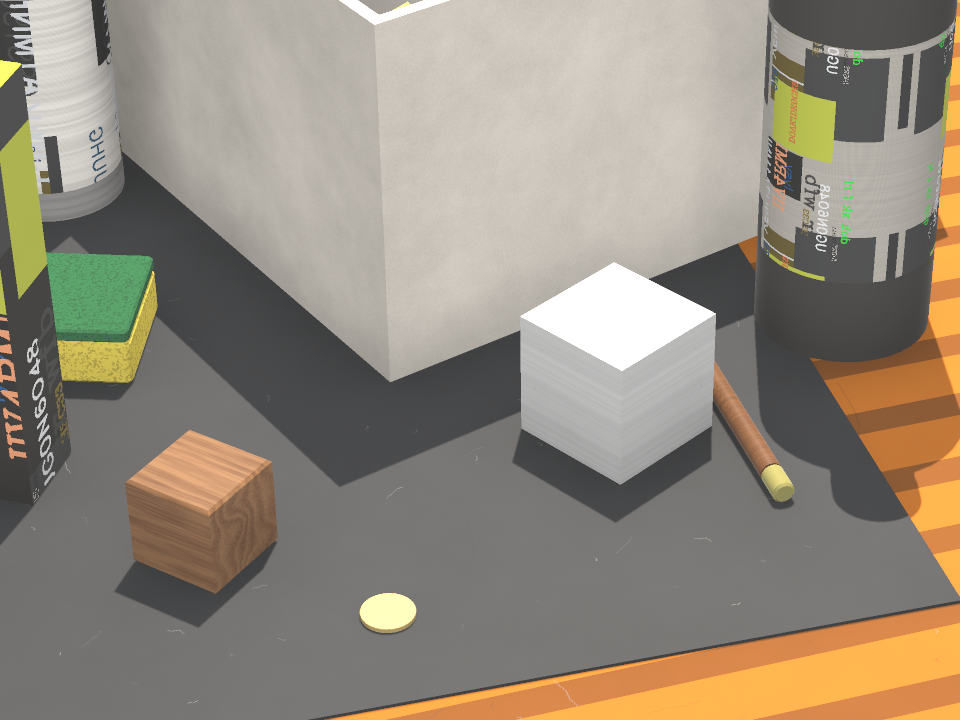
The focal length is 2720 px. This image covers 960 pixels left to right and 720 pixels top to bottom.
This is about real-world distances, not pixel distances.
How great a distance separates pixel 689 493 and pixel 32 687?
0.892 feet

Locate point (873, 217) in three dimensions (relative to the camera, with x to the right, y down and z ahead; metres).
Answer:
(0.162, -0.059, 1.121)

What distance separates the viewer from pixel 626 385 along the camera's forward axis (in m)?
1.069

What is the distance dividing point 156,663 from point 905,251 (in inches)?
14.20

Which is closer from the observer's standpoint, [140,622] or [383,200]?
[140,622]

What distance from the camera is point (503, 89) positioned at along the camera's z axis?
1114mm

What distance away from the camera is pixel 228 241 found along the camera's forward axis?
1249mm

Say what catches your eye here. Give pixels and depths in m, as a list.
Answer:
- coin (388, 613): 1.027 m

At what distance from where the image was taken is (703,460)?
3.630 ft

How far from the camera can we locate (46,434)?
1.090m

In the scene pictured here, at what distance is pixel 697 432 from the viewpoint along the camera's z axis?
3.674 feet

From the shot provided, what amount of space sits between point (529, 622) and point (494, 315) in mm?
190

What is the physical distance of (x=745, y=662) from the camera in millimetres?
1006

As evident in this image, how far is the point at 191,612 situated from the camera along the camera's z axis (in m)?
1.033

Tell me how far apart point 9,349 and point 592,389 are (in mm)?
229

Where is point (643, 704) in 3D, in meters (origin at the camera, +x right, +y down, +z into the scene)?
(0.059, 0.125, 0.988)

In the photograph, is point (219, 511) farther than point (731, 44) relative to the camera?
No

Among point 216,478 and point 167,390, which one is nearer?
point 216,478
